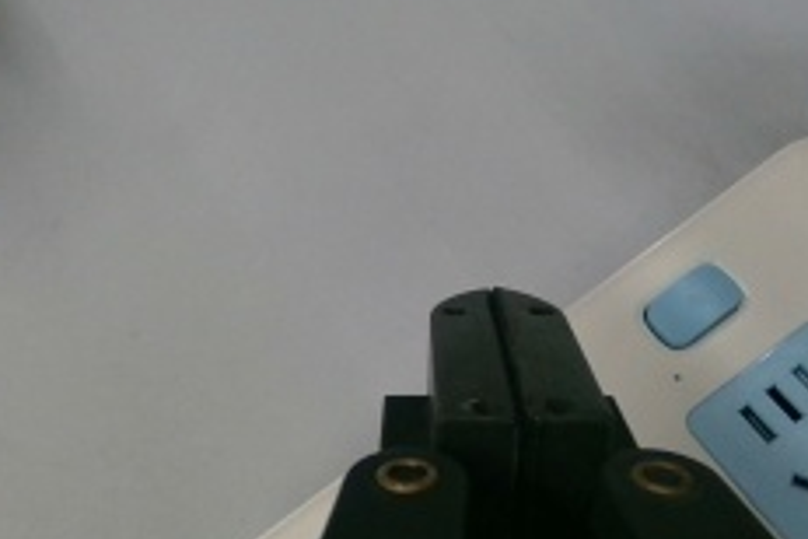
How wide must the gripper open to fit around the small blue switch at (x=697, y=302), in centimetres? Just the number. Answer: 1.2
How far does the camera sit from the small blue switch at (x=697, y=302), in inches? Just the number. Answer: 6.0
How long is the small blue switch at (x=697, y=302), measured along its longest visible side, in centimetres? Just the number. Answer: 1.9
